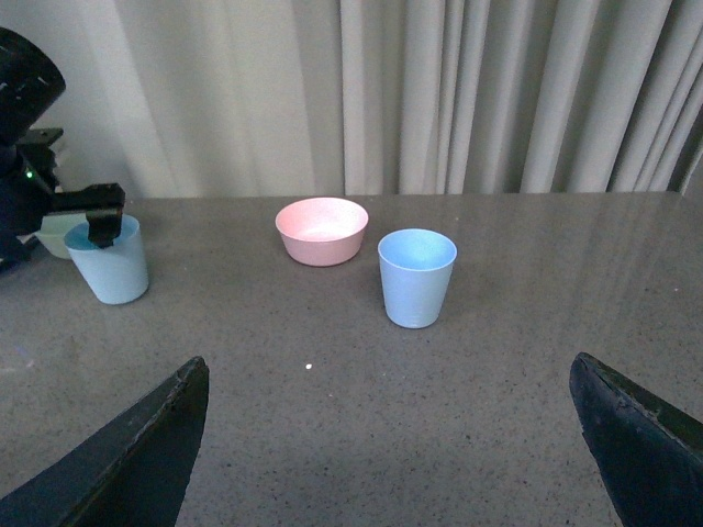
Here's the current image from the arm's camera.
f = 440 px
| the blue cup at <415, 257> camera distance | 473 mm |
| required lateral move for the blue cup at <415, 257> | Right |
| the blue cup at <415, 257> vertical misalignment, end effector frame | Down 157 mm |
